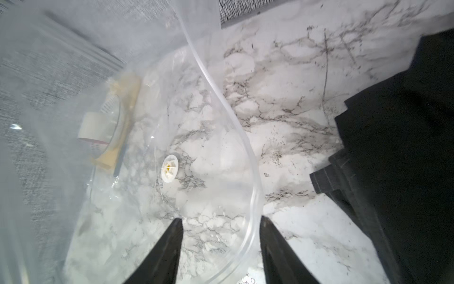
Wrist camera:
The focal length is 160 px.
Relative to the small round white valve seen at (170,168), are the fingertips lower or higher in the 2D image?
lower
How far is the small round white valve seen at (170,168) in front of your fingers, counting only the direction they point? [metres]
0.223 m
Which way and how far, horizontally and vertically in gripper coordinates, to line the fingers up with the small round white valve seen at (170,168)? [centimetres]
11.5 cm to the left and 12.6 cm down
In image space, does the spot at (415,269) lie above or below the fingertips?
below
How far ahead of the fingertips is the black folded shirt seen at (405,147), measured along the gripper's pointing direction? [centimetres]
4.6 cm
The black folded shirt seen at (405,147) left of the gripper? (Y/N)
N
